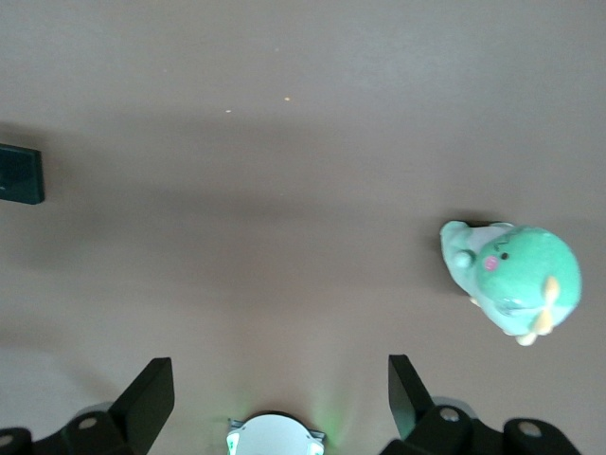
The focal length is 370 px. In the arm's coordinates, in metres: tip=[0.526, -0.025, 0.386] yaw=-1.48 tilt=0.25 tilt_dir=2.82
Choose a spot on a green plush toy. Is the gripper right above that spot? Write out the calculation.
Green plush toy: pixel (518, 272)
Where the gripper would land: (322, 177)
Offset right in the image ≈ 0.214 m
Offset up in the image ≈ -0.064 m
Image right, in the arm's axes = (cos(yaw), sin(yaw)) = (cos(-1.48), sin(-1.48)) = (0.091, -0.996)
Image up, in the arm's axes = (-sin(yaw), cos(yaw)) = (0.996, 0.091)
Move = offset right × image right + offset up × image up = 0.214 × (0.091, -0.996) + (-0.064) × (0.996, 0.091) = (-0.044, -0.219) m
New position = tip + move = (0.526, -0.025) + (-0.044, -0.219) = (0.482, -0.244) m
Length of the move = √((-0.044)² + (-0.219)²) = 0.223 m
Lined up (within 0.02 m)? 0.223 ≥ 0.02, so no
